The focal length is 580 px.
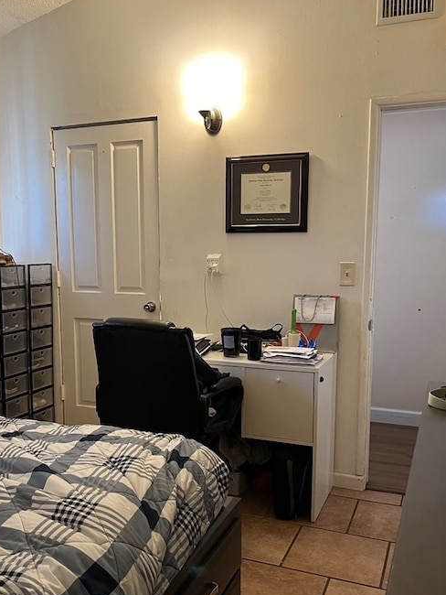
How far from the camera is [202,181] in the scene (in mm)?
3312

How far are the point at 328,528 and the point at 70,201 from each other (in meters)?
2.41

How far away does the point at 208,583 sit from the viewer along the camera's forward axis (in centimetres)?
156

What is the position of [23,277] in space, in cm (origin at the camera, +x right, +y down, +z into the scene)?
(-120, -12, 343)

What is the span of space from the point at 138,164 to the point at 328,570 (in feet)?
7.89

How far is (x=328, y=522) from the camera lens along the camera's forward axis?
279cm

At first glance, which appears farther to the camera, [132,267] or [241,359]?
[132,267]

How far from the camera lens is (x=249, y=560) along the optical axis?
2.44 meters

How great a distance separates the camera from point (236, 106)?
10.5 feet

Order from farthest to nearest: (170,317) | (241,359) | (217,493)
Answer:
(170,317) > (241,359) > (217,493)

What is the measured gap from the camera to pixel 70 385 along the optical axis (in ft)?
12.2

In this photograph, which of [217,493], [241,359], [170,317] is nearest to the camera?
[217,493]

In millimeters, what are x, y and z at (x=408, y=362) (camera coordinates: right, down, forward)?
(1357, 474, 4272)

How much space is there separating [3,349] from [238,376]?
1403 mm

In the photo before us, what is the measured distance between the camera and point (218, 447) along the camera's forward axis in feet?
9.54

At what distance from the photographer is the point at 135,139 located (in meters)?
3.45

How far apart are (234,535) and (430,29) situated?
2.48 meters

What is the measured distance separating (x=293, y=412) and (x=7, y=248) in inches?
86.7

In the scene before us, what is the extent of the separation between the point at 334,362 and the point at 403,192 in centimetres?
172

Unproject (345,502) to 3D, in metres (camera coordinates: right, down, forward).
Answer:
(0.64, 1.07, 3.01)

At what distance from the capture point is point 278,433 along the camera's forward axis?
280 centimetres

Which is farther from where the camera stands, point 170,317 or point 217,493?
point 170,317

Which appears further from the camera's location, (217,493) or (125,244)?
(125,244)
